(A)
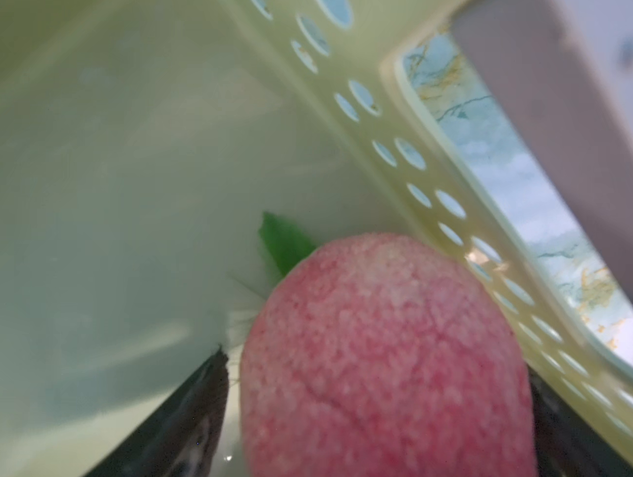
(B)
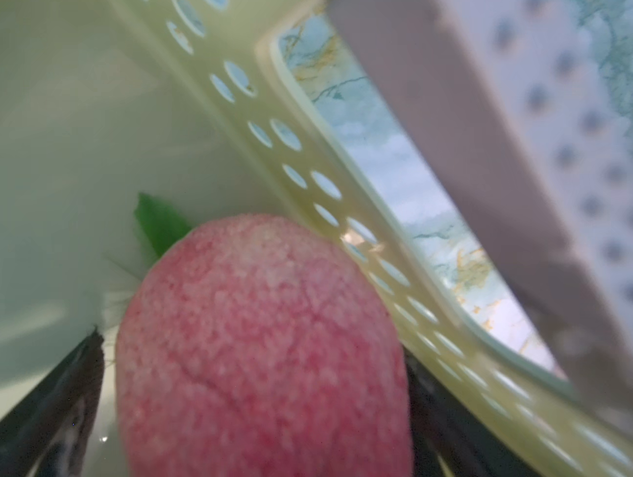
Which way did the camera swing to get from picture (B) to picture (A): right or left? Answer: Left
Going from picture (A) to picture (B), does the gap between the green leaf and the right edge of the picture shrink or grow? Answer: Grow
